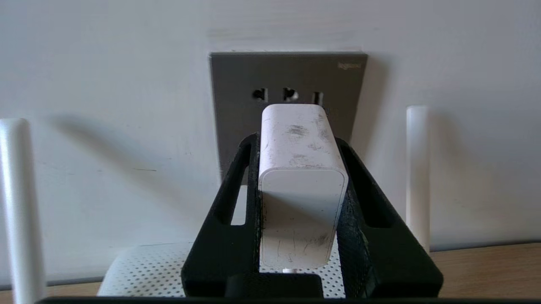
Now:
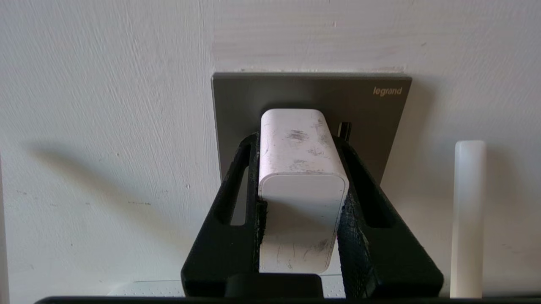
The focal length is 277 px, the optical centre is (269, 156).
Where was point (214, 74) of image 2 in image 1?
[211, 54]
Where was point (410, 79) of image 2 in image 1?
[366, 56]
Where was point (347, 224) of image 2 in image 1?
on the gripper
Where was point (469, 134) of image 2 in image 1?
[418, 101]
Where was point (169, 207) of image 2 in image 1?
[172, 172]
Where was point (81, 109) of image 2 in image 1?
[97, 86]
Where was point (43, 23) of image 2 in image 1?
[68, 13]
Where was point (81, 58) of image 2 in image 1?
[99, 41]
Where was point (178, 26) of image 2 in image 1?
[181, 14]
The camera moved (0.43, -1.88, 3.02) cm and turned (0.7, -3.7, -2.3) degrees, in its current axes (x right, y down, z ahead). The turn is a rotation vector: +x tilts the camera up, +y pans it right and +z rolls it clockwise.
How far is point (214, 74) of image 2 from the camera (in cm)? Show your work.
Same point in image 1: (211, 54)
Lens distortion: small
With the camera's turn undone = (211, 54) rotated by (-0.7, 3.7, 2.3) degrees = (234, 57)
Shift in x = 234 − 214 = 20 px
Pixels from centre = 234 − 269 = -35 px
Depth = (focal length × move right − pixels from centre × move ahead) / shift = (277 × 0.43 − (-35) × 3.02) / 20 = (119.11 − (-105.7)) / 20 = 224.81 / 20 = 11.2 cm
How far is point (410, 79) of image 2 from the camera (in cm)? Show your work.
Same point in image 1: (366, 56)
Lens distortion: small
With the camera's turn undone = (366, 56) rotated by (-0.7, 3.7, 2.3) degrees = (390, 62)
Shift in x = 390 − 410 = -20 px
Pixels from centre = 390 − 269 = 121 px
Depth = (focal length × move right − pixels from centre × move ahead) / shift = (277 × 0.43 − 121 × 3.02) / (-20) = (119.11 − 365.42) / (-20) = -246.31 / (-20) = 12.3 cm
